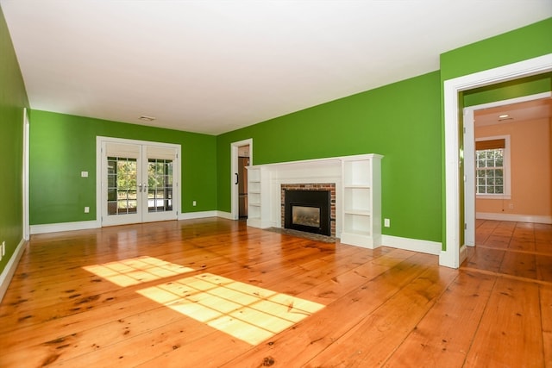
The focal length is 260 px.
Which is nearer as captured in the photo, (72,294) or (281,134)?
(72,294)

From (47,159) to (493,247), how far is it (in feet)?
26.3

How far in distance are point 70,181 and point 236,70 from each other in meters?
4.58

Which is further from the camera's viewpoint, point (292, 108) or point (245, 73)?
point (292, 108)

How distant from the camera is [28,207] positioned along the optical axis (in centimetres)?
482

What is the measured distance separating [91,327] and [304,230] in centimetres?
386

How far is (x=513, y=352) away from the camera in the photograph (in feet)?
4.81

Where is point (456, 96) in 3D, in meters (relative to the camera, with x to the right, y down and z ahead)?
(2.01, -0.97, 2.93)

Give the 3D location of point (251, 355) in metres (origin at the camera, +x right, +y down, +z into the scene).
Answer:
(-0.13, 0.94, 1.44)

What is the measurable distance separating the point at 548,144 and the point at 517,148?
0.53 m

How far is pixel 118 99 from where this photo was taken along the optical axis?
455cm

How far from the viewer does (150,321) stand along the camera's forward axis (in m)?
1.81

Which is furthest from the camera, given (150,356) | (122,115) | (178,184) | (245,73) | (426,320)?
(178,184)

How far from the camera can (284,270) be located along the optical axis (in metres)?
2.88

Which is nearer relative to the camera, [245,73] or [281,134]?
[245,73]

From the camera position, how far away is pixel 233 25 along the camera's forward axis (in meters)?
2.48

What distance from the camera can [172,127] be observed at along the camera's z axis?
678 centimetres

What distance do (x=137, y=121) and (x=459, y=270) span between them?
653 centimetres

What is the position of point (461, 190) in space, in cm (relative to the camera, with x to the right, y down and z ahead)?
(232, 8, 329)

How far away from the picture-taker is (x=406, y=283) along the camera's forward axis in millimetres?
2471

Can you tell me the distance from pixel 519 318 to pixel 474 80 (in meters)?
2.28

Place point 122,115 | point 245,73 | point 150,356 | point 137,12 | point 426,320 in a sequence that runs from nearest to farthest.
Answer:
1. point 150,356
2. point 426,320
3. point 137,12
4. point 245,73
5. point 122,115

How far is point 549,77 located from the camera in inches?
130
